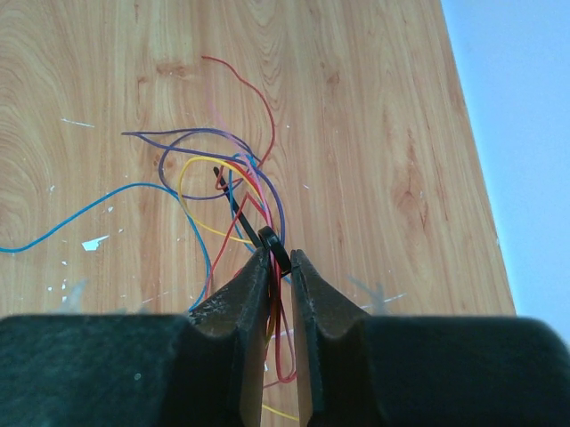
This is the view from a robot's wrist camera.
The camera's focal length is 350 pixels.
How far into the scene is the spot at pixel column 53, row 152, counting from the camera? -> 24.8 cm
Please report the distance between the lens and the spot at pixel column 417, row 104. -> 46.0 cm
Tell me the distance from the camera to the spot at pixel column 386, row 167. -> 40.1 cm
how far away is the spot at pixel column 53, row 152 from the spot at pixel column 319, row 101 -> 25.7 cm
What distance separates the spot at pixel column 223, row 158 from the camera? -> 30.7 cm
